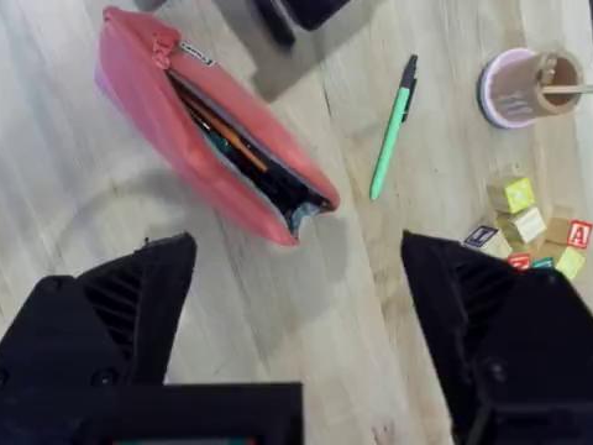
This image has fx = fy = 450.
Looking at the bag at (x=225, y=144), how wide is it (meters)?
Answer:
around 0.084 meters
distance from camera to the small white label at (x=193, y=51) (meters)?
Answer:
around 0.363 meters
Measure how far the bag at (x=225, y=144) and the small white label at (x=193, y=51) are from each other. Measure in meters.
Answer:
around 0.086 meters
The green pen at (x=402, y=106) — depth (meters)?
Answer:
around 0.445 meters
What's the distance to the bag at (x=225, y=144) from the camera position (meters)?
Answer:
around 0.342 meters
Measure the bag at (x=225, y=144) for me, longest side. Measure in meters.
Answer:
around 0.207 meters
